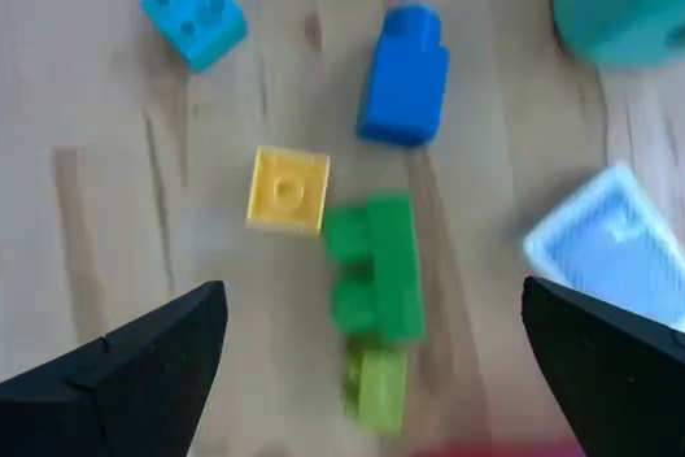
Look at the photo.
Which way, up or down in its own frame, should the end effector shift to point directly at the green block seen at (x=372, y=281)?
Down
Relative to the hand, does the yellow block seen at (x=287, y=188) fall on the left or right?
Left
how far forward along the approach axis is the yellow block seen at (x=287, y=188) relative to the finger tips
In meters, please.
0.082 meters
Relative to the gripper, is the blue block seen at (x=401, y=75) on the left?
No
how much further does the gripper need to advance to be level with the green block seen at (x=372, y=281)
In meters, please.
0.068 meters
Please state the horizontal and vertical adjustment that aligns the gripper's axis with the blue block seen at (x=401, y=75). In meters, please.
0.013 meters right / 0.054 meters up
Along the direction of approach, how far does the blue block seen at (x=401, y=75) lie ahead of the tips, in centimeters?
9.4 centimeters
